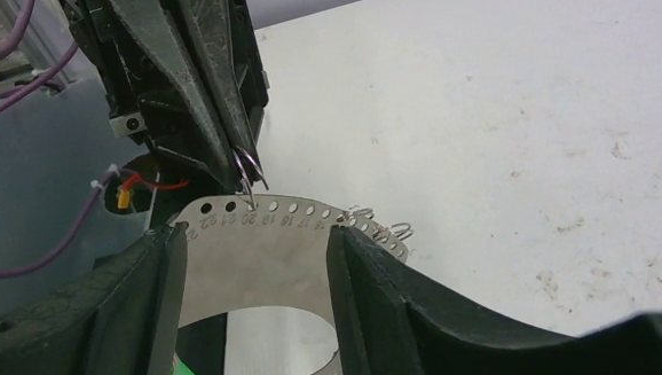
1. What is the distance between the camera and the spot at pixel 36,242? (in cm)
48.0 cm.
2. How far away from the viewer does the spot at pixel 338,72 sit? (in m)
0.571 m.
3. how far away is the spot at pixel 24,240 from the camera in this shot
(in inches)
19.2 in.
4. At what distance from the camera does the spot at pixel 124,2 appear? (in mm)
178 mm.
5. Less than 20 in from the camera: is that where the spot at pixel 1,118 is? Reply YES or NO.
NO.
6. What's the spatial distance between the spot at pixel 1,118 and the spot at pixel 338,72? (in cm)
51.8 cm.
